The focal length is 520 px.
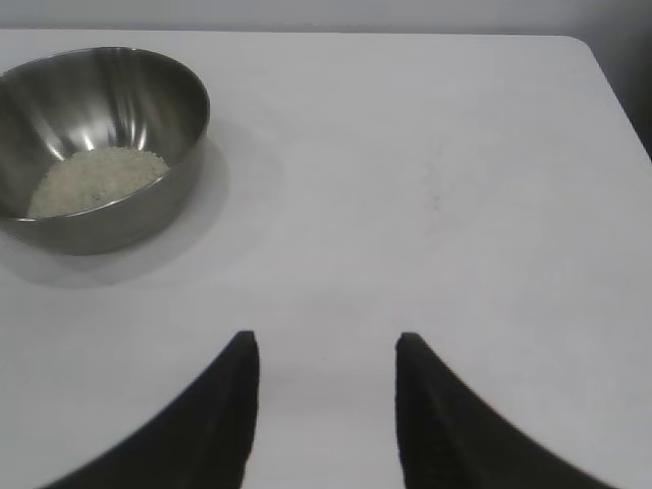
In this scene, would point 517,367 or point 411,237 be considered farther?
point 411,237

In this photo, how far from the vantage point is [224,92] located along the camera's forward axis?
53.2cm

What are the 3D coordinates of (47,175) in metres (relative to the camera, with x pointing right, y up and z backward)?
(-0.233, 0.048, -0.436)

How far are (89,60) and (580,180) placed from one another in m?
0.42

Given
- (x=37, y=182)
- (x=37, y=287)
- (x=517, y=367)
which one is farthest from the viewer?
(x=37, y=182)

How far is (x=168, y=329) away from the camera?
1.159ft

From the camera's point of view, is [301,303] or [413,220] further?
[413,220]

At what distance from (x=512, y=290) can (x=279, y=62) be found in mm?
350

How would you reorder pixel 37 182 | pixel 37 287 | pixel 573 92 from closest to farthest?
pixel 37 287, pixel 37 182, pixel 573 92

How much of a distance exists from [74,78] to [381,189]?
275mm

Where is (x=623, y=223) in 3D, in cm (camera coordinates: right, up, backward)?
(22.7, 0.8, -40.7)

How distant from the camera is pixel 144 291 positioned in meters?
0.37

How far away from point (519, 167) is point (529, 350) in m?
0.18

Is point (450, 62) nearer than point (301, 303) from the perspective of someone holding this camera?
No

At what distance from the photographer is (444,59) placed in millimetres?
561

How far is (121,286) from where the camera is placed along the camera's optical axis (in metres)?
0.38

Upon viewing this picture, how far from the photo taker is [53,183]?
431 millimetres

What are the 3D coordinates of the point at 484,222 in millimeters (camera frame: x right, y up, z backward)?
(121, 8, -410)

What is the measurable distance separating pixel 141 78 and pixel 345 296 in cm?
25.8

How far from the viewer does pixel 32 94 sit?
43.0cm

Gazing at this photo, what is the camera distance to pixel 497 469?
0.229ft

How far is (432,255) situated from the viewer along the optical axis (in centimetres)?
39.0

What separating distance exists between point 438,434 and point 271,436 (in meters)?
0.24
